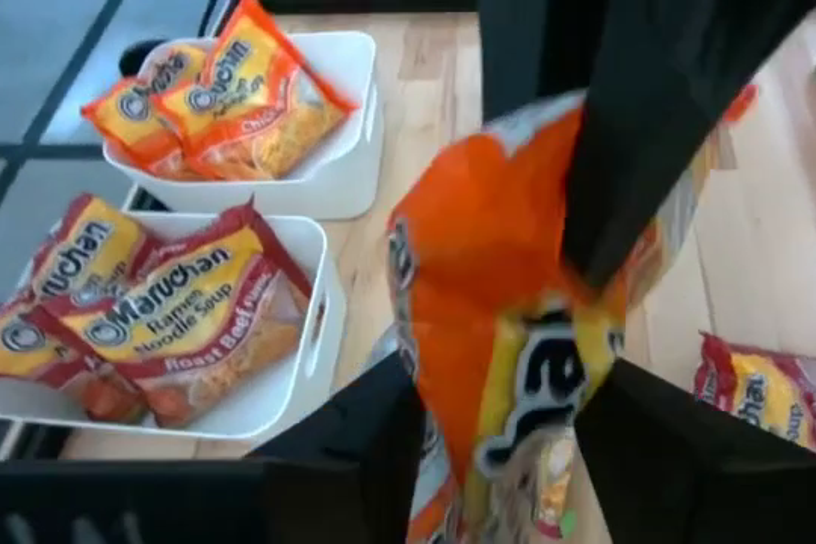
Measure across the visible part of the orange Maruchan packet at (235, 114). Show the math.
True size ≈ 12.8 cm
Endpoints: (189, 158), (300, 53)
Apparent size = √((300 − 189)² + (158 − 53)²) = 153 px
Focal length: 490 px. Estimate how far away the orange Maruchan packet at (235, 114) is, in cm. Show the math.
Depth = focal length × true size ÷ apparent size = 490 × 12.8 ÷ 153 = 41.0 cm
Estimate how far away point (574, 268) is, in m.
0.073
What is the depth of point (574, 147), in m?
0.070
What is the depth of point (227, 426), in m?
0.332
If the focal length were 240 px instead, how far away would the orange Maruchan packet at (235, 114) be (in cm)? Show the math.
Depth = focal length × true size ÷ apparent size = 240 × 12.8 ÷ 153 = 20.1 cm
